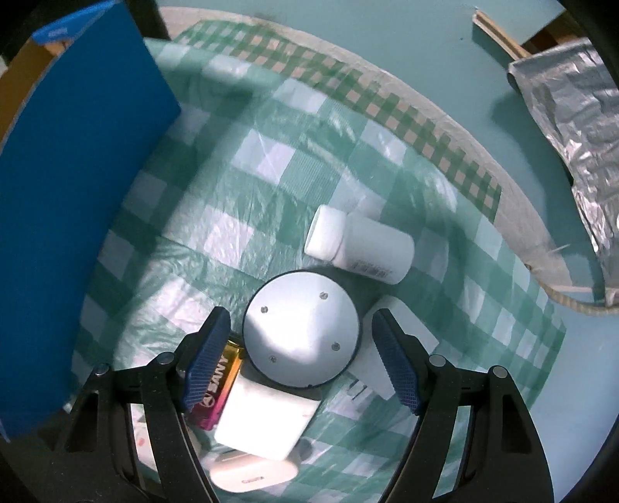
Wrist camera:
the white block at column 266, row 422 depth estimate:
11.2cm.
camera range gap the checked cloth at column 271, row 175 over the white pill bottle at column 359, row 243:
2.7cm.
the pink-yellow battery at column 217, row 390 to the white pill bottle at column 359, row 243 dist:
12.3cm.
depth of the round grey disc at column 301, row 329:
11.1cm.
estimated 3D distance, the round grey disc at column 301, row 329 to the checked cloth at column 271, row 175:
9.6cm.
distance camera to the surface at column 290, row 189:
14.8cm.
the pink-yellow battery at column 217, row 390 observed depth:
12.3cm.
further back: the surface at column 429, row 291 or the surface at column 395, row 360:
The surface at column 429, row 291.
